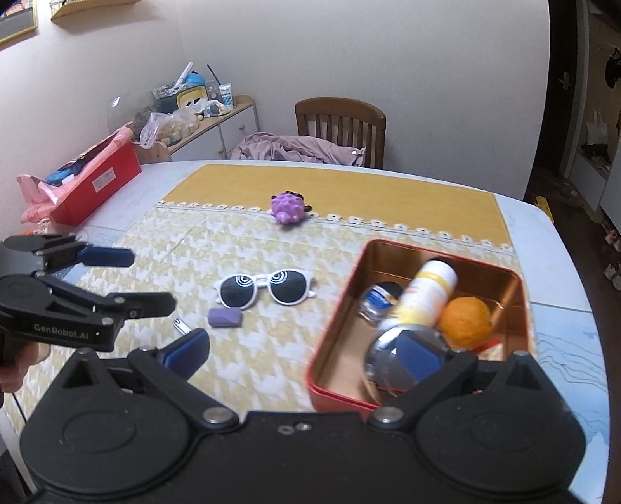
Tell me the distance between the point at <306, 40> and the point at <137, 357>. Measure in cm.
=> It's about 126.4 centimeters.
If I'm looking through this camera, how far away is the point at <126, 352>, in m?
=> It's about 0.300 meters away.
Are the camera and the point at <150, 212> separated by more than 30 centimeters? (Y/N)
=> Y
